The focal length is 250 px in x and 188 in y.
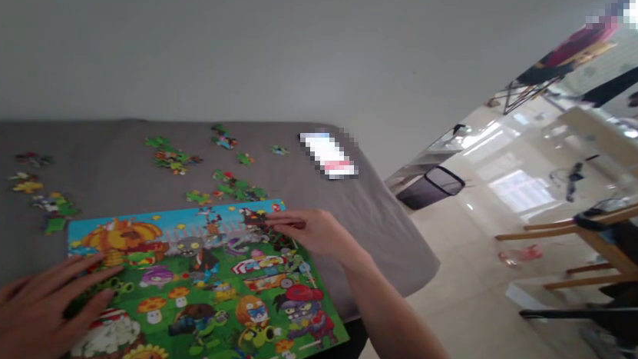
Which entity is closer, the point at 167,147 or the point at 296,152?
the point at 167,147

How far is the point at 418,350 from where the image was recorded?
251mm

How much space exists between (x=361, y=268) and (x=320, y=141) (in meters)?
0.380

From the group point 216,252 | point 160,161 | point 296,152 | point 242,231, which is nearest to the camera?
point 216,252

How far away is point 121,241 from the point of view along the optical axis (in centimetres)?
27.7

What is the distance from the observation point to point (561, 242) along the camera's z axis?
1804 millimetres

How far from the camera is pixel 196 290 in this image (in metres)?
0.262

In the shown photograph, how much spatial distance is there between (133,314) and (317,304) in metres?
0.225

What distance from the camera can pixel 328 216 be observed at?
12.78 inches

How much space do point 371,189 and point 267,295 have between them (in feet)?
1.126

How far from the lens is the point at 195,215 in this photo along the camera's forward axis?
1.134 ft

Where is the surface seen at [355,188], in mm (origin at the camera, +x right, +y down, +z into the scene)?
(71, 26, 515)

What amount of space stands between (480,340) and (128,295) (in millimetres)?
1457

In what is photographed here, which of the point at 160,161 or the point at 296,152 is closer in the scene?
the point at 160,161

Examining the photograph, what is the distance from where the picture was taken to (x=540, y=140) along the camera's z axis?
3415 mm

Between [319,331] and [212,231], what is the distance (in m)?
0.235

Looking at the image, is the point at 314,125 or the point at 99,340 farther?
the point at 314,125

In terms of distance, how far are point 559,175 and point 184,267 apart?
3.294m

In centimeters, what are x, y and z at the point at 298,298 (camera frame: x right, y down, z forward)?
(-2.7, 21.4, 30.0)

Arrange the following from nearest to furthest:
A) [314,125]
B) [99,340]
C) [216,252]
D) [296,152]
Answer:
[99,340] < [216,252] < [296,152] < [314,125]

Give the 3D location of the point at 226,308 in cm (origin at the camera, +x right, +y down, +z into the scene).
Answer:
(-11.4, 21.2, 26.0)

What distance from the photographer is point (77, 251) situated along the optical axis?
0.815ft

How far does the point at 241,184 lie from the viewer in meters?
0.420
